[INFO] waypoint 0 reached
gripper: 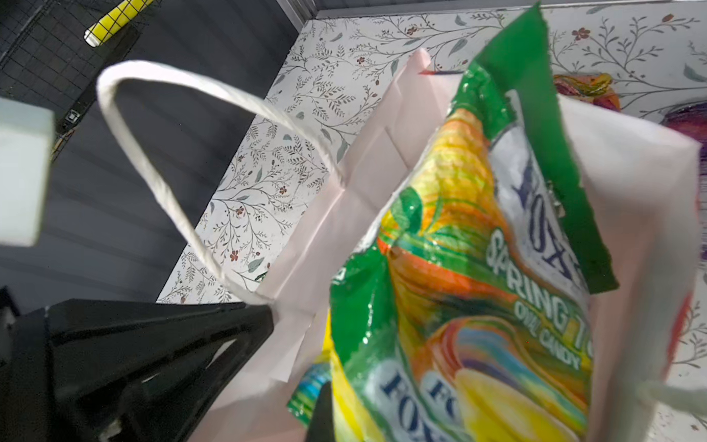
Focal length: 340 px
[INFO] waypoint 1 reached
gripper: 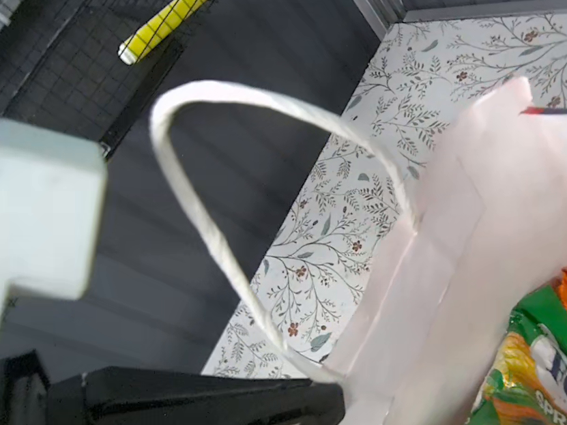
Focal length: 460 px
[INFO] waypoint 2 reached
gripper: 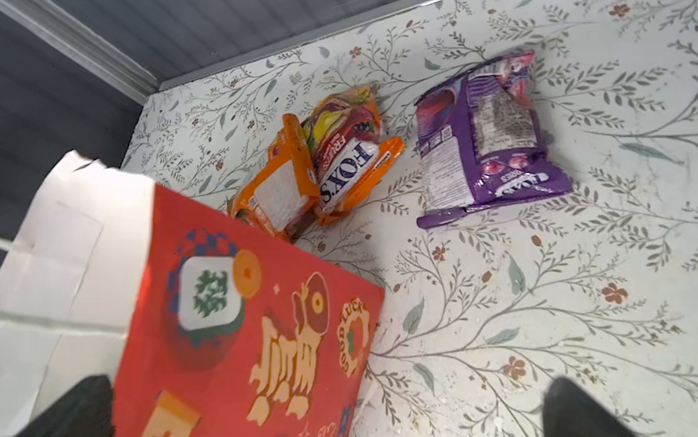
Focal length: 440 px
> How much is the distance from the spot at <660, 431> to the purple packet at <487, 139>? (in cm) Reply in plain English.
They're about 21.9 centimeters apart.
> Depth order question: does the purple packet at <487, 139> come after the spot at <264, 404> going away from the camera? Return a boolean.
True
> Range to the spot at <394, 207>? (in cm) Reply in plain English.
Around 46.9 centimeters.
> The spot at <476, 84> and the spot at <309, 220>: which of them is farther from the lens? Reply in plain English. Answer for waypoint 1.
My answer is the spot at <309, 220>.
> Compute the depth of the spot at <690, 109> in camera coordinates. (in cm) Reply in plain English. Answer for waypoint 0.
I'd say 33.5 centimeters.
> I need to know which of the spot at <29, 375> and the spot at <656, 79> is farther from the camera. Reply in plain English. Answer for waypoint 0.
The spot at <656, 79>.
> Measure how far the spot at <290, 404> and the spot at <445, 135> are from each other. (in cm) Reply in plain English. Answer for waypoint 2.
~25.6 centimeters
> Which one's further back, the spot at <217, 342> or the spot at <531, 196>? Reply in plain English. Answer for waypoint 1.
The spot at <217, 342> sits farther back.
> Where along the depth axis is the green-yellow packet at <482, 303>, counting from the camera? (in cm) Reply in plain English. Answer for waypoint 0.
8.9 centimeters, roughly.
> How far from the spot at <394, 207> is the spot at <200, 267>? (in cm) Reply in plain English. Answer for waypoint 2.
Close to 27.0 centimeters.
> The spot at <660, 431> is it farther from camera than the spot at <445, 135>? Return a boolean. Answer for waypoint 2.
False
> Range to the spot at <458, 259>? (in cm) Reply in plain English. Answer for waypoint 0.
Its depth is about 8.9 centimeters.
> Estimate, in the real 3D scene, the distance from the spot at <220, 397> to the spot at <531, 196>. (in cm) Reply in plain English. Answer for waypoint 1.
14.9 centimeters
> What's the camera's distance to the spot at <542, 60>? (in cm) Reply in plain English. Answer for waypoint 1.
Estimated at 49.8 centimeters.
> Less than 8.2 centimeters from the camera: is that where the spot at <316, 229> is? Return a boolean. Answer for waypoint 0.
False
